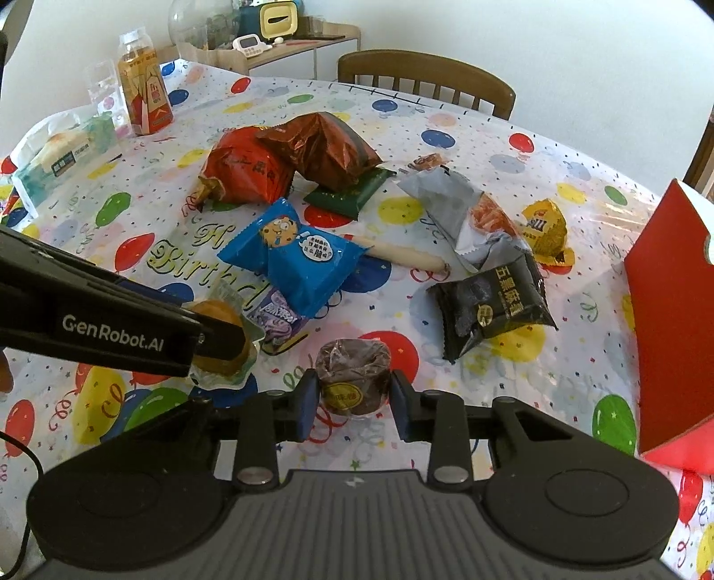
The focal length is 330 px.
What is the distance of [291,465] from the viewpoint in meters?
0.15

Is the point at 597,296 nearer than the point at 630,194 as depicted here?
Yes

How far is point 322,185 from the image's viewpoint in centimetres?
26.8

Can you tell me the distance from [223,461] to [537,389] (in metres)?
0.18

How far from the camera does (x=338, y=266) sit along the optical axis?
0.20 metres

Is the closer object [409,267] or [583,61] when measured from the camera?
[409,267]

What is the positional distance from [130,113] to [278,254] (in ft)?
1.45

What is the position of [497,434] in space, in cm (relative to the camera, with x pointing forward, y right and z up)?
(7.6, 3.8, -3.6)

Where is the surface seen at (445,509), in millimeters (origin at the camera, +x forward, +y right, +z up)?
(47, 16, -36)

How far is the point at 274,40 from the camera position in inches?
29.18

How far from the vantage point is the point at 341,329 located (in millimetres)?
197

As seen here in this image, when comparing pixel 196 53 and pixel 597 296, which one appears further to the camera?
pixel 196 53

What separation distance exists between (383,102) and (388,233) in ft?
1.01

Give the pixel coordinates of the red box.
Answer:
(669, 321)

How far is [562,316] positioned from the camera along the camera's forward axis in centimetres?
20.4

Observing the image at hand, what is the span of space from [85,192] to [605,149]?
4.335 ft

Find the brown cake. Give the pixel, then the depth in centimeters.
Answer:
(352, 370), 13.0 centimeters

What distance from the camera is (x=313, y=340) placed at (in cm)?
19.2

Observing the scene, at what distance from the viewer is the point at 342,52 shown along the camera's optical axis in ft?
2.81
